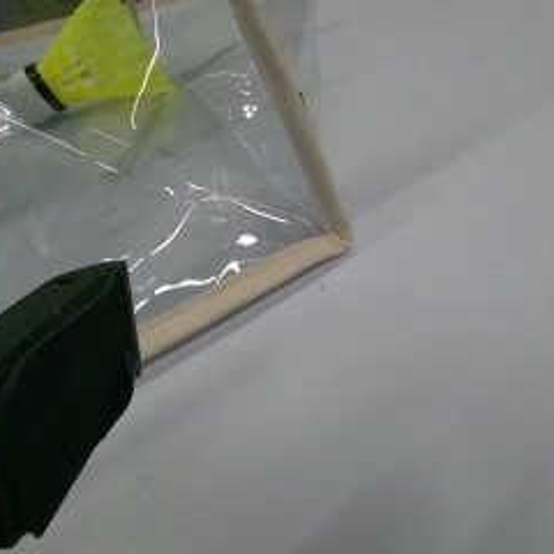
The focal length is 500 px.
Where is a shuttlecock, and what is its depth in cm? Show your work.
Location: (98, 65)
Edge pixels: (15, 72), (146, 41)
Span in pixels = √((146 - 15)² + (72 - 41)²) = 135 px
True span ≈ 6.9 cm
Depth = focal length × true span / span in pixels = 500 × 6.9 / 135 = 25.6 cm
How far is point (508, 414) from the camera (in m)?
0.153
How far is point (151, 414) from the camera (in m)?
0.152
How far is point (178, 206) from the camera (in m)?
0.222
